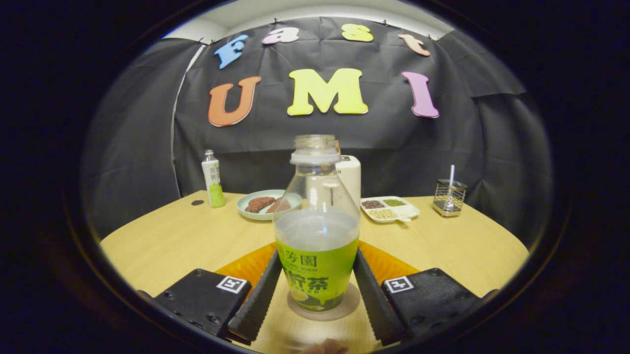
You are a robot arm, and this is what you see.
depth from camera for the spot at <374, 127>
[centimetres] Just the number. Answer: 58.9
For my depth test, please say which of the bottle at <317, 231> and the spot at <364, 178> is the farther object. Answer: spot at <364, 178>
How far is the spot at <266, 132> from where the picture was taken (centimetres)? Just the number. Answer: 62.2
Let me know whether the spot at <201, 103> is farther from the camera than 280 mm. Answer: Yes
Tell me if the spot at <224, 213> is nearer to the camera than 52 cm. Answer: Yes
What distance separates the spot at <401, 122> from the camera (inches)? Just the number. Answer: 22.5
